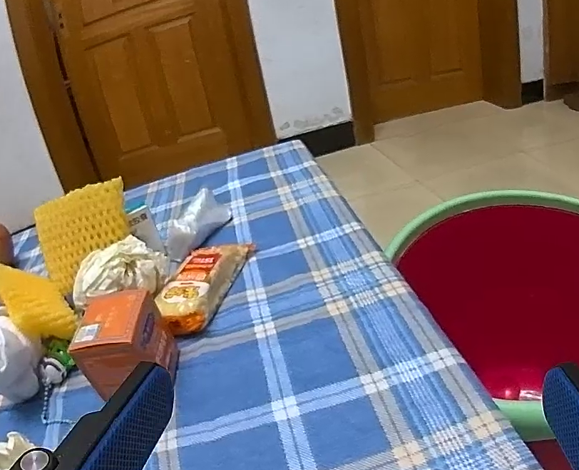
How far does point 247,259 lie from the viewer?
13.60 inches

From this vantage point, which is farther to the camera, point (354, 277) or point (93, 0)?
point (93, 0)

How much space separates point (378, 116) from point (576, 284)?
1953 mm

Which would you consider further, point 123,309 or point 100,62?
point 100,62

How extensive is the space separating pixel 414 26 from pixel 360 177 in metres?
0.93

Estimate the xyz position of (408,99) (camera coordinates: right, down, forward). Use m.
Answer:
(0.605, -0.713, 2.171)

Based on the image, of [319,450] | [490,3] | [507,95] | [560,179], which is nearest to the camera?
[319,450]

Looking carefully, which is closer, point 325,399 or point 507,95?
point 325,399

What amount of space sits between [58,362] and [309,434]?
0.596 feet

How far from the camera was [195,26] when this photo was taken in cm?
179.1

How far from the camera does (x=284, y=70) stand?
69.89 inches

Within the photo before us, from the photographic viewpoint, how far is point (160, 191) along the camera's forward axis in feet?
1.70

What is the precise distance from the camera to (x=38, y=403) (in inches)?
9.93

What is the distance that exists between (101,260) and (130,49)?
1859mm

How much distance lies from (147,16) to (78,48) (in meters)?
0.37

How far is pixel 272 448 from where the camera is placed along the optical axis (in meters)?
0.20

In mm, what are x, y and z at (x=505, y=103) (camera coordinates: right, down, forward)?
(1149, -725, 2113)

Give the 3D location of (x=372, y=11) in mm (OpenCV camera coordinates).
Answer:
(368, -1083, 1914)

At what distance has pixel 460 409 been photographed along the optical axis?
18.6 centimetres

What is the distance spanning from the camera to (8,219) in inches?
69.57

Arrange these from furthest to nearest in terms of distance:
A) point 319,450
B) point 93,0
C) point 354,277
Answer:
point 93,0 > point 354,277 > point 319,450

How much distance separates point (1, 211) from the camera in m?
1.74

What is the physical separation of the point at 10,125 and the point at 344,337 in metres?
1.90
